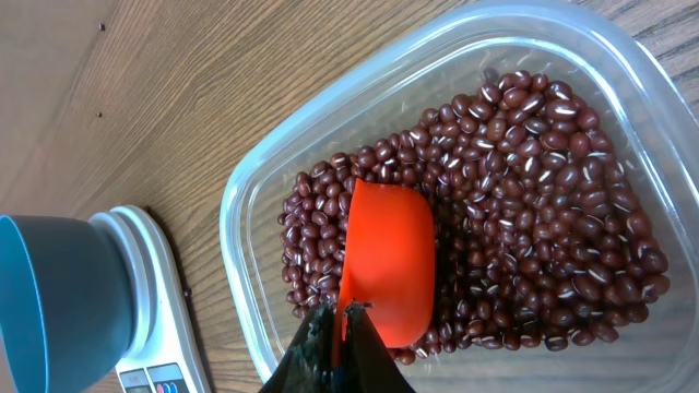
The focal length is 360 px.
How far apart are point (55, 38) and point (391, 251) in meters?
0.495

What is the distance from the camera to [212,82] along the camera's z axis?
0.280 meters

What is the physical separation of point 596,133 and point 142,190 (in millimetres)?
389

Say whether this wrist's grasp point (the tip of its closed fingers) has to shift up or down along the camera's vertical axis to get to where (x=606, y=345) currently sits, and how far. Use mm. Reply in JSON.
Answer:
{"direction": "down", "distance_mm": 24}

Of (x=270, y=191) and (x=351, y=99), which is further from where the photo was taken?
(x=270, y=191)

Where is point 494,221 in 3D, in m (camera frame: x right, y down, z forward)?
(0.057, 0.010, 0.136)

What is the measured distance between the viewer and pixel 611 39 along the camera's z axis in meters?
0.075

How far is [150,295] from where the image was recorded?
0.306m

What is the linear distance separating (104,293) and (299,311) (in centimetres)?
20.7

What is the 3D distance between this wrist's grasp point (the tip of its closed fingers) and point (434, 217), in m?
0.068

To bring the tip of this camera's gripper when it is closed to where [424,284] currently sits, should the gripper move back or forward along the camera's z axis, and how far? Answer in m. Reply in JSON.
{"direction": "forward", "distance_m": 0.026}

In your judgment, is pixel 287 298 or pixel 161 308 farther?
pixel 161 308

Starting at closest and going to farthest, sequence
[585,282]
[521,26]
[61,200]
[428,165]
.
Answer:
[521,26]
[585,282]
[428,165]
[61,200]

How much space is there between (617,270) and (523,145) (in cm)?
4.5

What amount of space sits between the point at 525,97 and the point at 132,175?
1.289 feet

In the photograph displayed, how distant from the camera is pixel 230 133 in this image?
0.886ft

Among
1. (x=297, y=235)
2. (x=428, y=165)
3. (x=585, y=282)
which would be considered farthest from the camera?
(x=297, y=235)

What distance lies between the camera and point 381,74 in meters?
0.107

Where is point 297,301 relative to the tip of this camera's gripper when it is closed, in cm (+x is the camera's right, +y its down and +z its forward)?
(-2.2, 1.4, 6.7)

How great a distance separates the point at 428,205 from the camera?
13.9 centimetres

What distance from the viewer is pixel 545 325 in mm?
120

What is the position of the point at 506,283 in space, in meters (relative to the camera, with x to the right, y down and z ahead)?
(0.061, 0.034, 0.136)

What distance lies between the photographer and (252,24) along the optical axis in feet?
0.808

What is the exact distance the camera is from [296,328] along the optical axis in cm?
16.2

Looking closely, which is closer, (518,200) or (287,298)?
(518,200)

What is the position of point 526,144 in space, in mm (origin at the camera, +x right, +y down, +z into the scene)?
(58, -16, 114)

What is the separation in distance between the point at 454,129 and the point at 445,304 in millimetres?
72
